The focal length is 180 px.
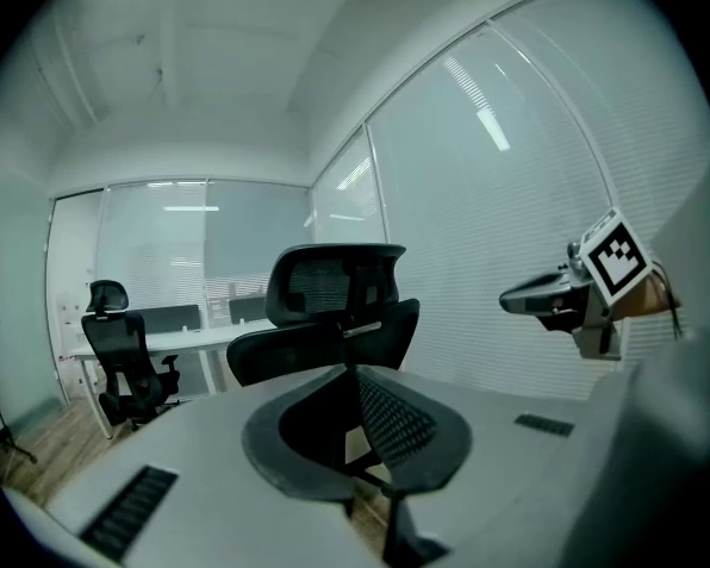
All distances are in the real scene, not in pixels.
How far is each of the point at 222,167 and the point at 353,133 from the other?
1568mm

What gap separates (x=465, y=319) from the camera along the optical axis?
2.779 feet

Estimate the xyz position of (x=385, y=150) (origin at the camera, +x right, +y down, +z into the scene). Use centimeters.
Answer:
(23.0, -99.8, 114.4)

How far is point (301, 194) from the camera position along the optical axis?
7.114 feet

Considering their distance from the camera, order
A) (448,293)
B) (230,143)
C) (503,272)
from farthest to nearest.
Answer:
(230,143) > (448,293) > (503,272)

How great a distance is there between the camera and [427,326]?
104.0cm

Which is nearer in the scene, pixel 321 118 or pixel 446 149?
pixel 446 149

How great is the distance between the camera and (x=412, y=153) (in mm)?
968

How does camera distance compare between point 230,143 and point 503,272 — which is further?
point 230,143

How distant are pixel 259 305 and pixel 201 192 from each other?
1.432 metres

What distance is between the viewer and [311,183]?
2181 millimetres

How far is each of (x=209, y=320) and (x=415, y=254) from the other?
77.62 inches

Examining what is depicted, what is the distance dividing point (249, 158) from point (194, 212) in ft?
3.151

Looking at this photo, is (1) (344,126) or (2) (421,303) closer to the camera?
(2) (421,303)

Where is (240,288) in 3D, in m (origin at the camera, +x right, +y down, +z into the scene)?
(-1.208, 0.057, 1.702)

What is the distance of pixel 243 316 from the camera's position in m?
1.697

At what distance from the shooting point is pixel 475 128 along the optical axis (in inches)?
24.95

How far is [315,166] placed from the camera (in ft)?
6.831

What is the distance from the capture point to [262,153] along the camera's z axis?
1869 millimetres

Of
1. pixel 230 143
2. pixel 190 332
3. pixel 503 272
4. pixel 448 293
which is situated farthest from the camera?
pixel 230 143

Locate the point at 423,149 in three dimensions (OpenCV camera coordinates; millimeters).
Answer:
(424, -826, 905)

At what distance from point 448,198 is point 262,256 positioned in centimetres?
184.2

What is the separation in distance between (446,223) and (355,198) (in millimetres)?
894
